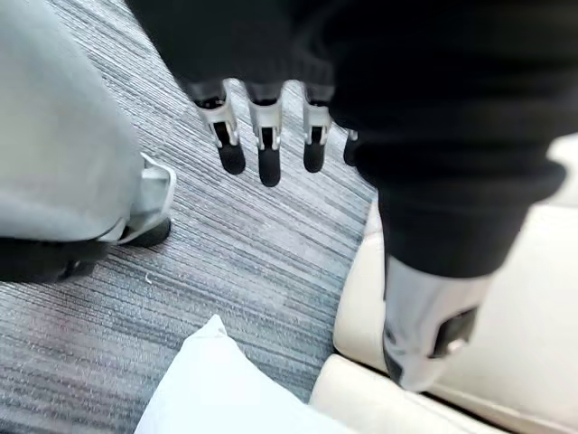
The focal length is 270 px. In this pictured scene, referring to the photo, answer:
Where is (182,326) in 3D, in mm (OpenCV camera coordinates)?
(-174, 157, 417)

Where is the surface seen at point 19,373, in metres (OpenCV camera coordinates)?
(-0.337, 0.182, 0.324)

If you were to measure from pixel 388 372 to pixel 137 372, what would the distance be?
41.0 cm

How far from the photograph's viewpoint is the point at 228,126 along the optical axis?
5.57 inches

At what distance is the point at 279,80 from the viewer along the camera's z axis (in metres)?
0.08

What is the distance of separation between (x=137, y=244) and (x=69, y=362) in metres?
0.17

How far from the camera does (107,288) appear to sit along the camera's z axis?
382mm

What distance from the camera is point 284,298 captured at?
1.642ft

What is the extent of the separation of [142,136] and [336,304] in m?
0.46

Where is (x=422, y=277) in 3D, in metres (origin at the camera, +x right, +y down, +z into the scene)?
(0.032, 0.013, 0.070)

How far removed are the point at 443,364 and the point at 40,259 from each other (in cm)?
22.9

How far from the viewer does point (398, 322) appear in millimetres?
79

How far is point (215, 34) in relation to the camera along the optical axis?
63 millimetres

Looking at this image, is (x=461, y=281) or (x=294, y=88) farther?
(x=294, y=88)

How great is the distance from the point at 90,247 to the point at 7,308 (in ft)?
0.80

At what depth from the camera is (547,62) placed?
0.04 m

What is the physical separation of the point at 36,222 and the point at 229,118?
0.12m

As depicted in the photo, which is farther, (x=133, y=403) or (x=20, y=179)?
(x=133, y=403)

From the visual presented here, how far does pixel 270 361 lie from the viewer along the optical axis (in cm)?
46.9

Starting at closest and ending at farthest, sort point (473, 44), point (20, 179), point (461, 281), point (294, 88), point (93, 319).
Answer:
1. point (473, 44)
2. point (461, 281)
3. point (20, 179)
4. point (93, 319)
5. point (294, 88)

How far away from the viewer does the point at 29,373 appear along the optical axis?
32.9cm

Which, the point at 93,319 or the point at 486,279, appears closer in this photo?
the point at 486,279

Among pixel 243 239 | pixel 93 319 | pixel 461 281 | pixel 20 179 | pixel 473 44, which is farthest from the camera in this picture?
pixel 243 239
